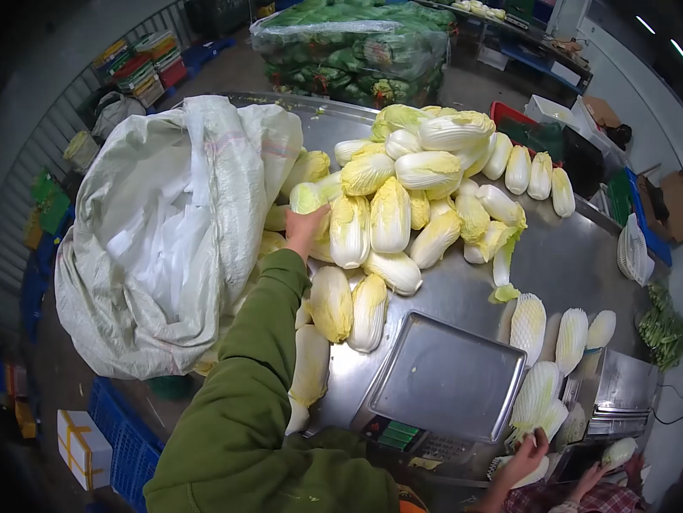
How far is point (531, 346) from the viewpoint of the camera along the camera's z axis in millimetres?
519

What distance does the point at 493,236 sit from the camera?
639 mm

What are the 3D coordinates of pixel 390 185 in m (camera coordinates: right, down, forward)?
(0.117, -0.169, 0.603)

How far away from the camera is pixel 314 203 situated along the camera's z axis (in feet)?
1.969

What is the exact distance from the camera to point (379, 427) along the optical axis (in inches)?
20.16

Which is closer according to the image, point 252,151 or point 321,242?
point 252,151

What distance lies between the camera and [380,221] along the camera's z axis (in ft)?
1.956

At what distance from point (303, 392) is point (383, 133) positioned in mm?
736

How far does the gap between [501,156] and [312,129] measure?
70.1cm

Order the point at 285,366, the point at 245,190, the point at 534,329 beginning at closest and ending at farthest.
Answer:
1. the point at 285,366
2. the point at 245,190
3. the point at 534,329

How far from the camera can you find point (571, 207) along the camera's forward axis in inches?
25.95

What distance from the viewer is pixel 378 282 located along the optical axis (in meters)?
0.628

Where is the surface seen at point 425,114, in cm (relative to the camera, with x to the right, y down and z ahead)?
(22.7, -39.3, 61.9)

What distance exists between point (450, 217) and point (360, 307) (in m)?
0.311

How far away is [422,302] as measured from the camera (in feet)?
2.194

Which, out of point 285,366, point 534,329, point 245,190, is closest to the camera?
point 285,366

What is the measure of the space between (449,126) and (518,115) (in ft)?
4.528

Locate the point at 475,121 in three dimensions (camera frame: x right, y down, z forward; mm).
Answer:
(317, -321, 506)

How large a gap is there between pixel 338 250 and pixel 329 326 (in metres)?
0.172

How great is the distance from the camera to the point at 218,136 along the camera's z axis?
48.5 centimetres

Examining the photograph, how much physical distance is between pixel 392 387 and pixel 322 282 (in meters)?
0.288

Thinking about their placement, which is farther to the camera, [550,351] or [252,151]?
[550,351]

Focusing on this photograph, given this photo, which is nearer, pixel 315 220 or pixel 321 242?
pixel 315 220
